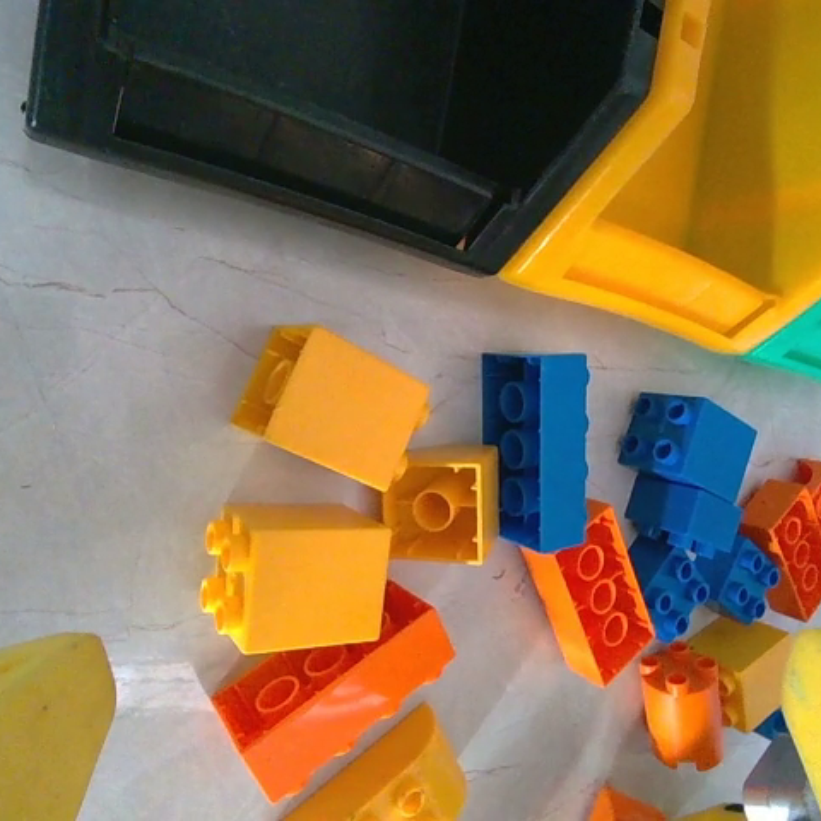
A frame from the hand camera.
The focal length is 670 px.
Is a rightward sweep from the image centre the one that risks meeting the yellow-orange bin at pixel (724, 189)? yes
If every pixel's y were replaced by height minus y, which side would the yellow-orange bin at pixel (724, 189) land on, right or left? right
